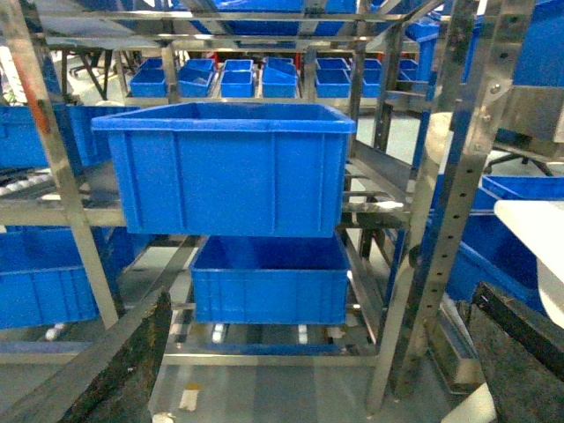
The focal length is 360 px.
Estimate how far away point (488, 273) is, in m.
0.810
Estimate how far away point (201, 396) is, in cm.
107.3
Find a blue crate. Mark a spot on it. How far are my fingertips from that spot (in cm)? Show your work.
Where the fingertips would meet: at (321, 300), depth: about 10.0 cm
Blue crate: at (293, 291), depth: about 94.4 cm
Forward = object depth - fingertip depth = 94.4 - 10.0 = 84.4 cm
Right of the fingertips: about -0.2 cm
Down from the fingertips: about 16.7 cm
Straight-line distance = sqrt(forward^2 + right^2 + down^2) = sqrt(84.4^2 + (-0.2)^2 + 16.7^2) = 86.0 cm
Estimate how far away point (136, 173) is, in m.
0.494
